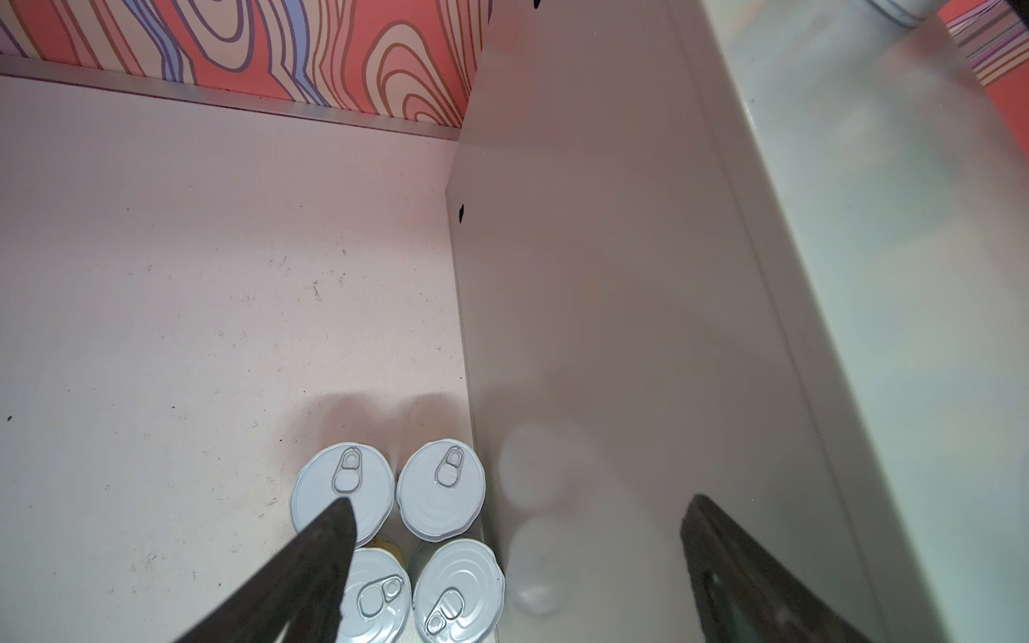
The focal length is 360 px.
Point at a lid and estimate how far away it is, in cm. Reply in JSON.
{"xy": [348, 472], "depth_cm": 28.7}
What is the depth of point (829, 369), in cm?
8.3
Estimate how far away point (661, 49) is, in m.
0.126
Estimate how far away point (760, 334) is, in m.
0.097
